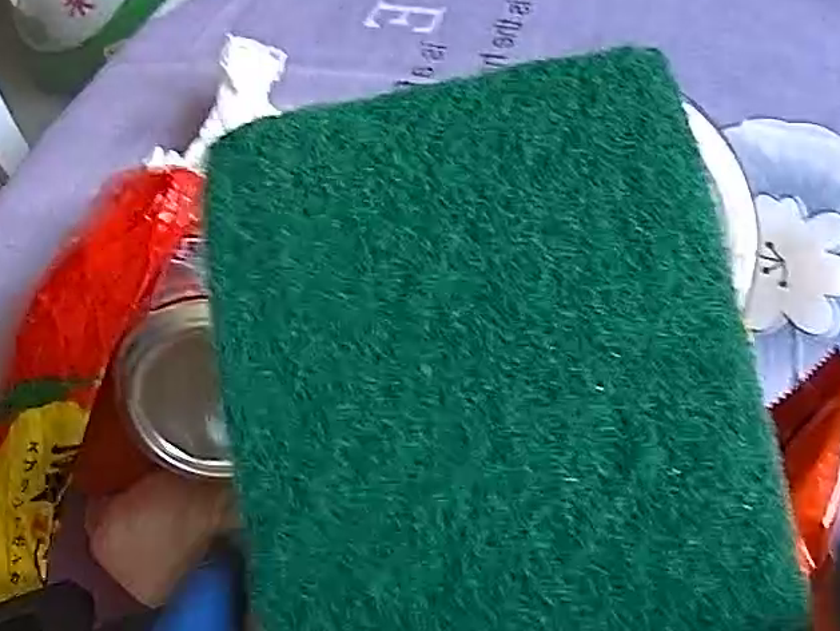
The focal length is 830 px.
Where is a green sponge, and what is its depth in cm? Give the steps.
Location: (532, 602)
Endpoints: (247, 538), (769, 429)
Size in the image = √((769 - 247)² + (538 - 429)²) = 533 px
Real size ≈ 6.7 cm
Depth = focal length · real size / size in the image = 830 · 6.7 / 533 = 10.4 cm
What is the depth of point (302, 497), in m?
0.098
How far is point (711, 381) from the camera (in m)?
0.101
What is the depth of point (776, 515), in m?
0.097
